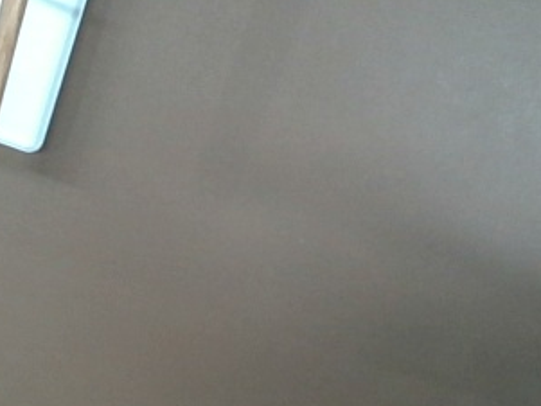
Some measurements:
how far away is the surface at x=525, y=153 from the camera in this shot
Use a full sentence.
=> The surface at x=525, y=153 is at a depth of 57.9 centimeters.
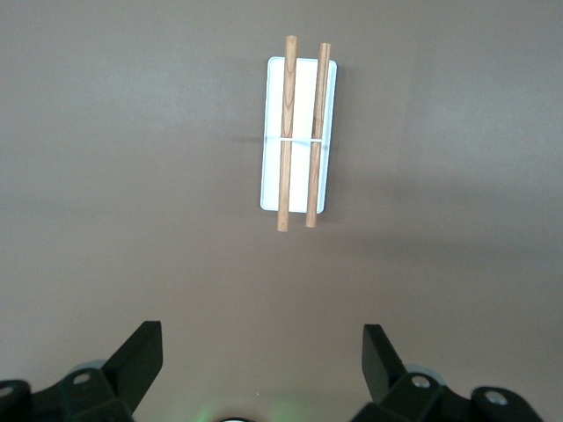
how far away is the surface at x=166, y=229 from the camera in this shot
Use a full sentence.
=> The surface at x=166, y=229 is at a depth of 58.9 centimeters.
